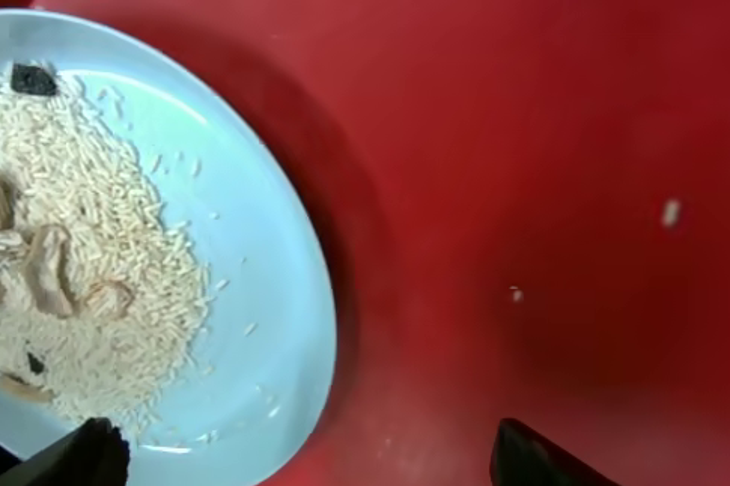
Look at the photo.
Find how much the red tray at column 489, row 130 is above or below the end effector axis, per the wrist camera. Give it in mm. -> up 48 millimeters
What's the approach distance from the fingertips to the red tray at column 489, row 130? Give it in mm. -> 68 millimeters
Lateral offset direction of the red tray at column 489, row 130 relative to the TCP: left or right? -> right
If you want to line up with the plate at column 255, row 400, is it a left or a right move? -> left
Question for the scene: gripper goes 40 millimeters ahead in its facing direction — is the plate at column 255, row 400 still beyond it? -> yes
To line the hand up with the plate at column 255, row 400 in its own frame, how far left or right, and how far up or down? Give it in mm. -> left 20 millimeters / down 56 millimeters
